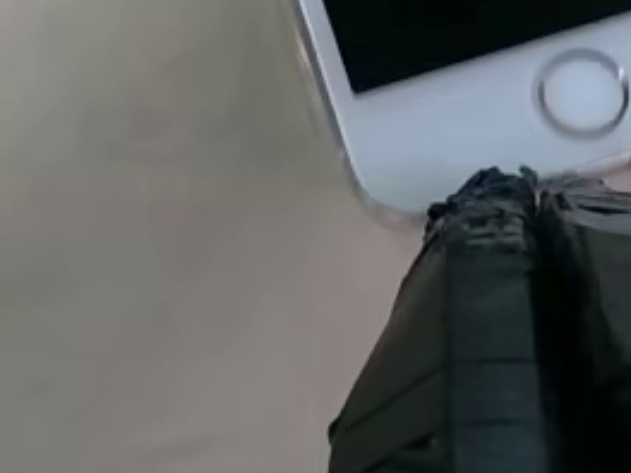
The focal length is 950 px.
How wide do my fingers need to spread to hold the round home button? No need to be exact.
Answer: 1 cm
